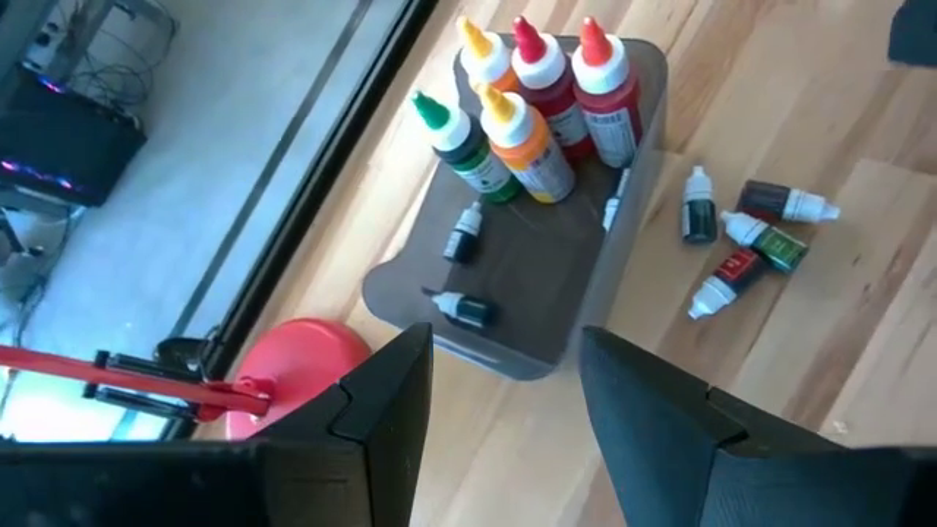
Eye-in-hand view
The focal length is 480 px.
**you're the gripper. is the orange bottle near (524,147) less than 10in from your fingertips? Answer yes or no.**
yes

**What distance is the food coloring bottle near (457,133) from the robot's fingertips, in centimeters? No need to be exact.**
20cm in a straight line.

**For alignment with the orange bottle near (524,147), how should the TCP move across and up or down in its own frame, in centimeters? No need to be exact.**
The in-plane displacement from the gripper axis to the orange bottle near (524,147) amounts to 2cm right and 3cm up.

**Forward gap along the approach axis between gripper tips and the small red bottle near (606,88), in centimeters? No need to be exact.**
Around 17cm forward.

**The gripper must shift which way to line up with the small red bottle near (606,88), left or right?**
Confirmed: right.

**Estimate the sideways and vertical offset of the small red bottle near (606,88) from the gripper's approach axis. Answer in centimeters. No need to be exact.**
It's 6cm right and 6cm up in the gripper's frame.

